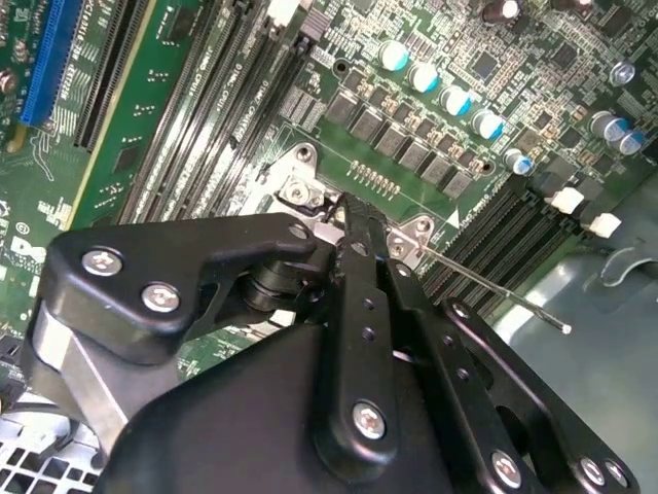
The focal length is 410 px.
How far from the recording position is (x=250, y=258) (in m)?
0.10

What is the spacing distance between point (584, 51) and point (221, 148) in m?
0.13

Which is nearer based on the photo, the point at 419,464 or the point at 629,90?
the point at 419,464

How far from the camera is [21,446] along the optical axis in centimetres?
24.8

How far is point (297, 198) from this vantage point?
15.3 cm

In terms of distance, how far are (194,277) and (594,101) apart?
5.83 inches

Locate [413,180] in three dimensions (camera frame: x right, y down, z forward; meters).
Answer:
(0.033, -0.025, 0.157)

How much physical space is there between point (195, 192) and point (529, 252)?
0.14 m

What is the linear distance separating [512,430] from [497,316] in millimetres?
103

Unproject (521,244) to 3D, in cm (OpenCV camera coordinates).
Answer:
(8.1, 0.0, 16.9)

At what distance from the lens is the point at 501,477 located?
0.205 ft

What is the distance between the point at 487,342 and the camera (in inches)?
4.28

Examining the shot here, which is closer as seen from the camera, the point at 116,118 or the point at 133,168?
the point at 116,118

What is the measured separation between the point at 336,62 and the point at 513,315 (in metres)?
0.14

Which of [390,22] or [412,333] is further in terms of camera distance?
[390,22]

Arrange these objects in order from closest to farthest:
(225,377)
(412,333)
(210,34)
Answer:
(225,377) → (412,333) → (210,34)

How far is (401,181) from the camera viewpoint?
15.7 centimetres

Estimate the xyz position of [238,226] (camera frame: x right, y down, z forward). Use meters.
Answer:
(-0.022, -0.004, 0.100)

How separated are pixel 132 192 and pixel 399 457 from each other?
0.441 ft

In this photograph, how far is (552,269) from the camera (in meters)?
0.18

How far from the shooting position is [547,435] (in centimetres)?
8.7

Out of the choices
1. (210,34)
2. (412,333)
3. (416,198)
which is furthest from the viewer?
(416,198)

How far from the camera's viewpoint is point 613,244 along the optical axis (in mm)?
160
